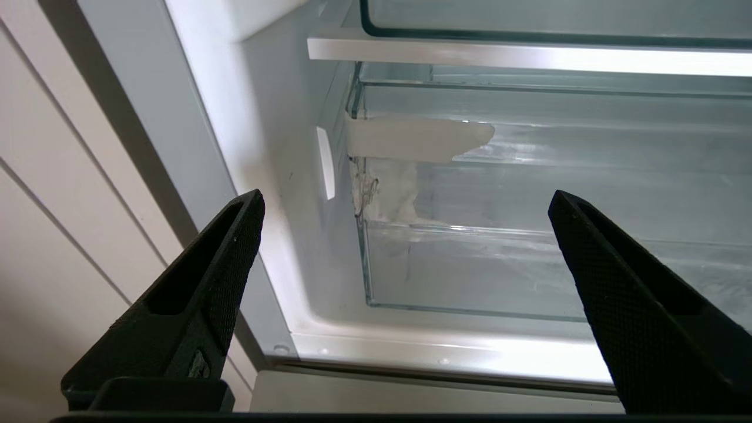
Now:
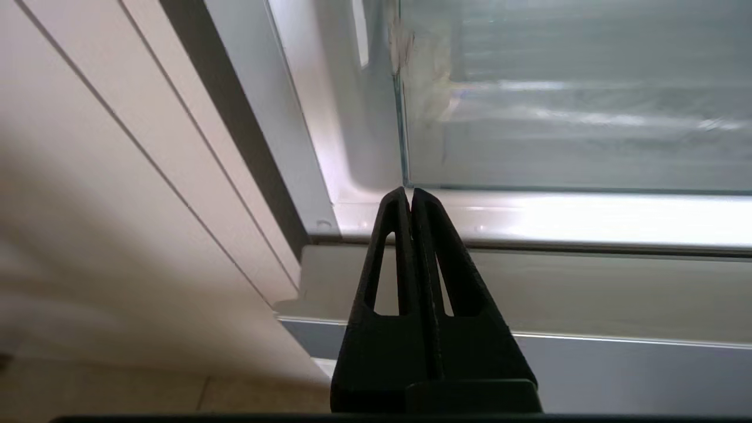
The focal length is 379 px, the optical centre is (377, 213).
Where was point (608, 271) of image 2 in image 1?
[575, 406]
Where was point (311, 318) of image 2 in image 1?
out of view
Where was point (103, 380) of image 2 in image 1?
out of view
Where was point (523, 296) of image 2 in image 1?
out of view
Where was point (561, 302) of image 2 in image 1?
out of view
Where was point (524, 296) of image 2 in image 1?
out of view
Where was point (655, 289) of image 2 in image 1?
out of view
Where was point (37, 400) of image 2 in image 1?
out of view
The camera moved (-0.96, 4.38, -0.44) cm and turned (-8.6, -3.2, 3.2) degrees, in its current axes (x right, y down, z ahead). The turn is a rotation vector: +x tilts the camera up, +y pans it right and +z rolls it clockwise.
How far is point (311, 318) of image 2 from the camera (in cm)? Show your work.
Same point in image 1: out of view, so can't triangulate
Depth by eye ≈ 26.8 cm
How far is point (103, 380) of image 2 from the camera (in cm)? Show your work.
Same point in image 1: out of view, so can't triangulate
Depth by eye ≈ 93.2 cm
